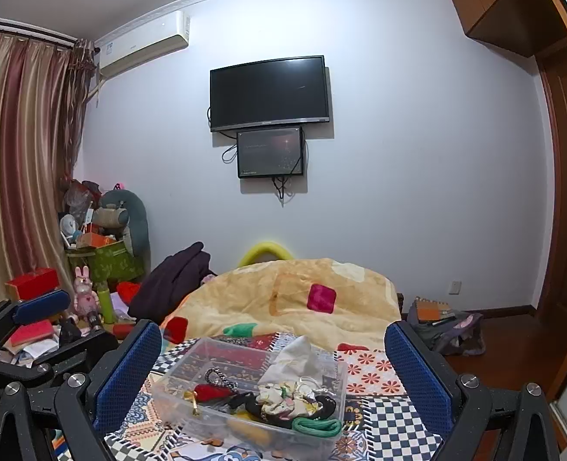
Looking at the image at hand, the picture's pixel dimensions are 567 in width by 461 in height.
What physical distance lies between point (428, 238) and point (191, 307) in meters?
1.386

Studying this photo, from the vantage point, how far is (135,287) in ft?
3.714

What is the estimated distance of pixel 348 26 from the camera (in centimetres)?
132.2

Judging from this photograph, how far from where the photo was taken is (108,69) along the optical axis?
1.564 meters

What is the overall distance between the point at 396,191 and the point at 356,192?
24.3 cm

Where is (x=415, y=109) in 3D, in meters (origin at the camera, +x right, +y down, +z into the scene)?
(0.795, -0.740, 1.360)

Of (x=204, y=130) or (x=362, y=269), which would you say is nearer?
(x=362, y=269)

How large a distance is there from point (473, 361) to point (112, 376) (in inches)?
64.47

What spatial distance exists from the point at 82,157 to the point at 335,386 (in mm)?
2520

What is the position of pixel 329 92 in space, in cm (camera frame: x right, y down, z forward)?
(27.9, -82.3, 143.7)

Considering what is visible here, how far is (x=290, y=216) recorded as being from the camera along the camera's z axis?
1.617 m

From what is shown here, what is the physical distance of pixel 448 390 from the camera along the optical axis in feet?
0.208

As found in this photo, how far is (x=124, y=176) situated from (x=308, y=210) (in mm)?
1406

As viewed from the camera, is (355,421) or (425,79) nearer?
(355,421)

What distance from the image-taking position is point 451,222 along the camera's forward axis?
1.436 metres

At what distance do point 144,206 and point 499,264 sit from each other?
257.3 centimetres

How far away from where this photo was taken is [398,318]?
75.1 cm

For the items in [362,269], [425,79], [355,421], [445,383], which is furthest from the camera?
[425,79]

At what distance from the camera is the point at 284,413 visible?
0.256 metres

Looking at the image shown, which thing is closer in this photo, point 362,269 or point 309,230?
point 362,269

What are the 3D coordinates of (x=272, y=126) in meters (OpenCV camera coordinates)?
(-0.058, -0.603, 1.476)

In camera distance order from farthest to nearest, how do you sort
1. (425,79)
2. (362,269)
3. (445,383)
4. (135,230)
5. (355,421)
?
(135,230), (425,79), (362,269), (355,421), (445,383)

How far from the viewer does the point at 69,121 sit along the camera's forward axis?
1.537 metres
